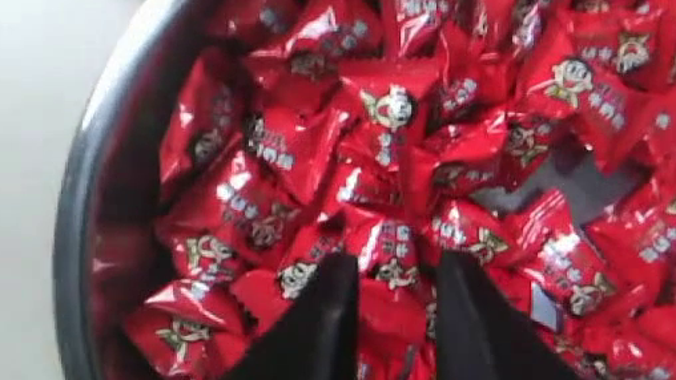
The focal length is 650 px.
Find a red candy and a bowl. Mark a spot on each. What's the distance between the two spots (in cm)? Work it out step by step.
Red candy: pixel (208, 114), depth ≈ 18.8 cm
Bowl: pixel (109, 263), depth ≈ 18.2 cm
Offset across the image ≈ 4.8 cm
Depth offset = 18.8 − 18.2 = 0.6 cm
Total distance = √(offset across the image² + depth offset²) = √(4.8² + 0.6²) = 4.8 cm
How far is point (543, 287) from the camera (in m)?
0.200
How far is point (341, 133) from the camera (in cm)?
19.5
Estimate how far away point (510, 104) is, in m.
0.202
